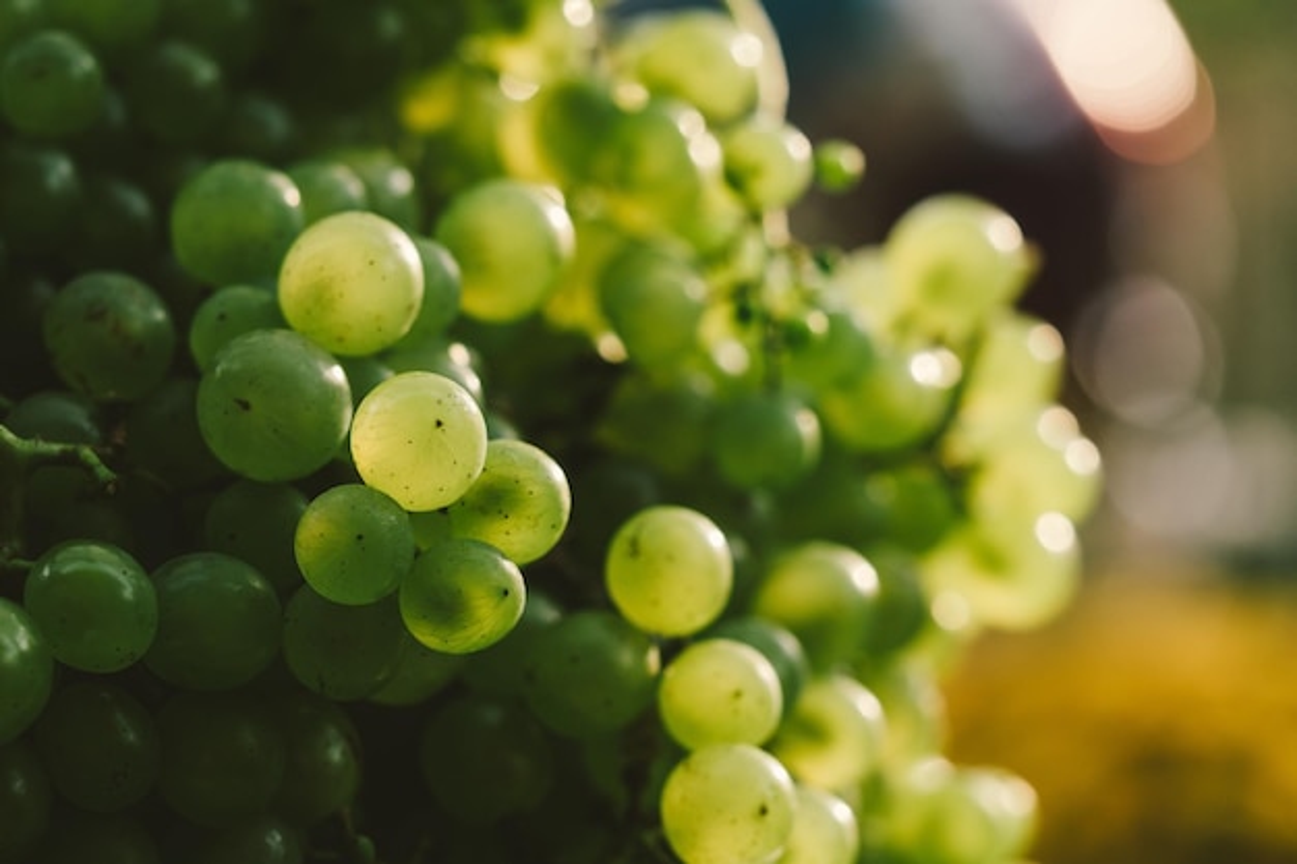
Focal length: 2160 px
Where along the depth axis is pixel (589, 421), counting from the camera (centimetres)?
About 28.4 cm.

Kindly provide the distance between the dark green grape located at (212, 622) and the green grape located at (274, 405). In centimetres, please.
About 2.4 cm.

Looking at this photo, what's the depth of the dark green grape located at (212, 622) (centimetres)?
About 22.3 cm.

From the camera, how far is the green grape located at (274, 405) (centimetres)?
About 22.7 cm.

